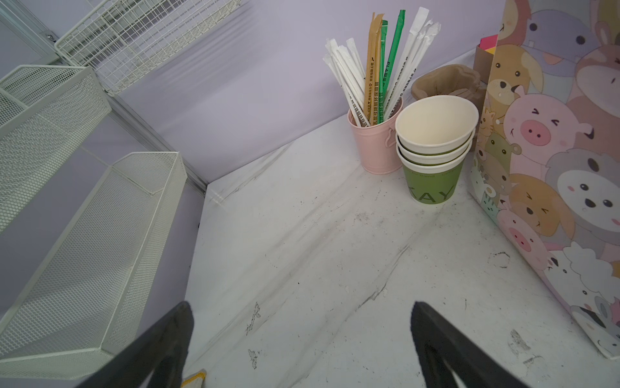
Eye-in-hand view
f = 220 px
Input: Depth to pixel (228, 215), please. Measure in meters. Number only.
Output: 0.564
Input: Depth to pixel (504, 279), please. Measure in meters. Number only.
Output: 0.267
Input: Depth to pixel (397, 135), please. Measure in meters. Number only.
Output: 0.294
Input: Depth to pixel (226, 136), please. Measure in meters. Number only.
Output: 0.633
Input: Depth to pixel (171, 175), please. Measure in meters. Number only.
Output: 0.406
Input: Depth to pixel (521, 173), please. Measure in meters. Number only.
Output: 0.222
